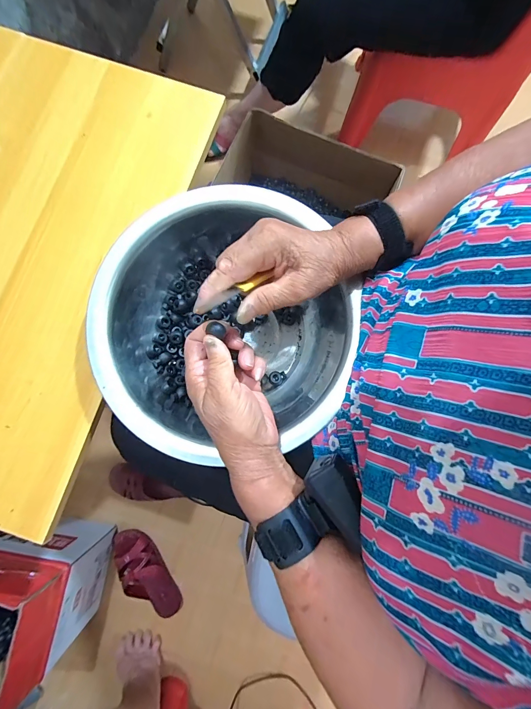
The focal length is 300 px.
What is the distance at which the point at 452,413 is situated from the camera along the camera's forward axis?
0.547ft

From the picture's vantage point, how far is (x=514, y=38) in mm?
631

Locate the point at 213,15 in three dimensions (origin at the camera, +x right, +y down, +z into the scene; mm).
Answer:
(-174, -1125, 1002)

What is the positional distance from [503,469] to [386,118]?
1.198 metres

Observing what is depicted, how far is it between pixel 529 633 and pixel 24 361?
47.6 cm

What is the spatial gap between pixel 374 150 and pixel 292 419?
46.67 inches

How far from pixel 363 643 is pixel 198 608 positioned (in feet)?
2.562

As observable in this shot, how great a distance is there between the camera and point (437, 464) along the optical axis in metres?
0.165

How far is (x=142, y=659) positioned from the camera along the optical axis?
73.5 cm

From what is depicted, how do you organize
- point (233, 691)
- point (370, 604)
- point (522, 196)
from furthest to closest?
point (233, 691) → point (370, 604) → point (522, 196)

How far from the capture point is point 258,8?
1012mm

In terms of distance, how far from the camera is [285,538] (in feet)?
0.752

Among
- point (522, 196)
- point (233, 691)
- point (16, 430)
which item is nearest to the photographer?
point (522, 196)

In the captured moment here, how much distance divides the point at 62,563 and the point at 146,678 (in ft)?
1.175

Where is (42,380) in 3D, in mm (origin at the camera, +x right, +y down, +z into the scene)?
(-262, 30, 354)

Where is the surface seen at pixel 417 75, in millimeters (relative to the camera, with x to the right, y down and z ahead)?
(361, -662, 716)

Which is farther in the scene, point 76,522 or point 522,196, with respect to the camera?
point 76,522

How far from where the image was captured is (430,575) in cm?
15.7

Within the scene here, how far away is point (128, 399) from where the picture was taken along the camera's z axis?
0.315 m

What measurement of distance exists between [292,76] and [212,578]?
4.255 feet

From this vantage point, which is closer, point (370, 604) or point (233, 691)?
point (370, 604)

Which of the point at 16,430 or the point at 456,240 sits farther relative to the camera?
the point at 16,430

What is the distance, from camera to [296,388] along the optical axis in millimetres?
369
